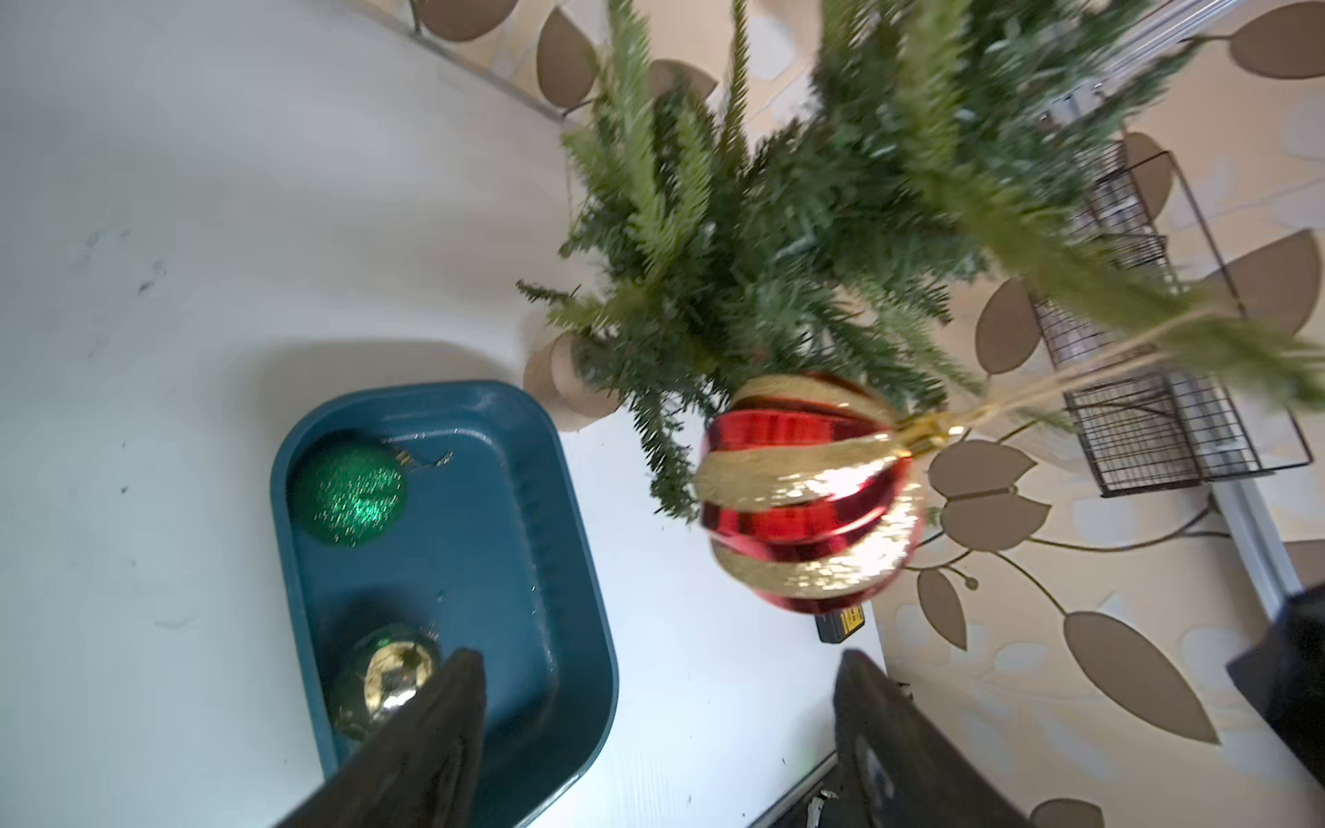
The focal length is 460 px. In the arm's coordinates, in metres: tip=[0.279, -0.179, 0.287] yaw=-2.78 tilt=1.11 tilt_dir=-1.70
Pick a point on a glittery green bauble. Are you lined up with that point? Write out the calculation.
Glittery green bauble: at (347, 493)
Spot straight below the gripper: (362, 660)
Error right in the picture ≈ -0.029 m
Error up in the picture ≈ 0.078 m
Picture right, in the arm's axes = (cos(yaw), sin(yaw)) = (cos(-2.78), sin(-2.78)) = (-0.935, -0.354)
Picture up, in the arm's axes = (-sin(yaw), cos(yaw)) = (0.354, -0.935)
Move = error right * picture right + error up * picture up = -0.029 * (-0.935, -0.354) + 0.078 * (0.354, -0.935) = (0.055, -0.063) m
Goal = tip + move = (0.279, -0.179) + (0.055, -0.063) = (0.334, -0.242) m
Length of the move = sqrt(0.055^2 + (-0.063)^2) = 0.084 m
Lined up (within 0.02 m)? 0.084 >= 0.02, so no
